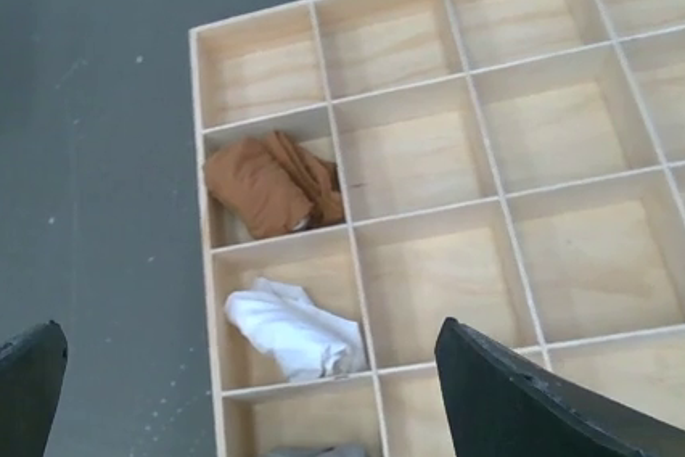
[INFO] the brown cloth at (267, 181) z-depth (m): 0.480
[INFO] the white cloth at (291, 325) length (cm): 11.4
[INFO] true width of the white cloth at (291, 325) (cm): 5.4
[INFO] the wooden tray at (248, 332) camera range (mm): 472
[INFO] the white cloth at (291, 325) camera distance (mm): 458
